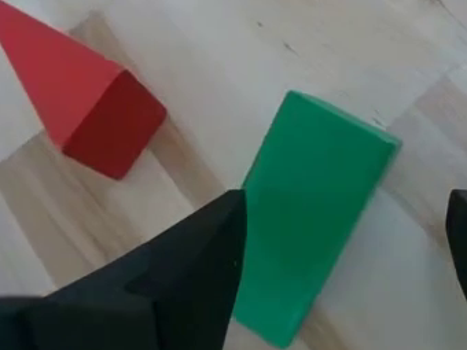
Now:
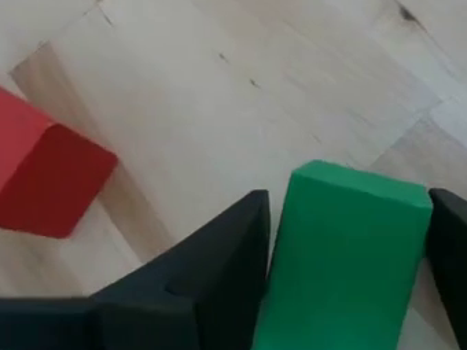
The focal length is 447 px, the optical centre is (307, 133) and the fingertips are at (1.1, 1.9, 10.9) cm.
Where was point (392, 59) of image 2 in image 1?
[413, 28]
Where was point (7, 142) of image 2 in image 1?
[87, 83]
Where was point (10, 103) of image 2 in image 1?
[83, 52]
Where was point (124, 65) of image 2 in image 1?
[169, 31]
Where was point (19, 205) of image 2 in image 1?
[93, 141]
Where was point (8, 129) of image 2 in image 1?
[87, 73]
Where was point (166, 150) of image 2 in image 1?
[211, 106]
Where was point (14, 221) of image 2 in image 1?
[87, 156]
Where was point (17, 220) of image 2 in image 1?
[89, 155]
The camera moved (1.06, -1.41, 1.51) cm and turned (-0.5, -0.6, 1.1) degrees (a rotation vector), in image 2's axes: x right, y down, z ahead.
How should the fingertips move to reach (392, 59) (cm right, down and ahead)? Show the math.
Same point in image 1: (413, 28)
Lens distortion: small
Corrected for the turn = (413, 28) rotated by (0.5, 0.6, -1.1) degrees = (416, 22)
Parallax in y = 22 − 59 = -37 px
Pixels from centre = 22 − 133 = -111 px
Depth = (focal length × move down − pixels from centre × move ahead) / parallax = (447 × (-1.41) − (-111) × 1.51) / (-37) = (-630.27 − (-167.61)) / (-37) = -462.66 / (-37) = 12.5 cm
Right of the camera = (x − centre x) × depth / focal length = (392 − 307) × 12.5 / 447 = 2.4 cm
Down from the camera = (y − centre y) × depth / focal length = (59 − 133) × 12.5 / 447 = -2.1 cm
Offset = (right, down, depth) − fingertips = (2.4, -2.1, 12.5) − (1.1, 1.9, 10.9) = (1.3, -4.0, 1.6) cm
Between the fingers? no
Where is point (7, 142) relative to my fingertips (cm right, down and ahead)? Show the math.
Same point in image 1: (87, 83)
Lens distortion: small
Corrected for the turn = (87, 83) rotated by (0.5, 0.6, -1.1) degrees = (92, 83)
Parallax in x = 92 − 7 = 85 px
Pixels from centre = 92 − 307 = -215 px
Depth = (focal length × move right − pixels from centre × move ahead) / parallax = (447 × 1.06 − (-215) × 1.51) / 85 = (473.82 − (-324.65)) / 85 = 798.47 / 85 = 9.4 cm
Right of the camera = (x − centre x) × depth / focal length = (7 − 307) × 9.4 / 447 = -6.3 cm
Down from the camera = (y − centre y) × depth / focal length = (142 − 133) × 9.4 / 447 = 0.2 cm
Offset = (right, down, depth) − fingertips = (-6.3, 0.2, 9.4) − (1.1, 1.9, 10.9) = (-7.4, -1.7, -1.5) cm
Between the fingers? no
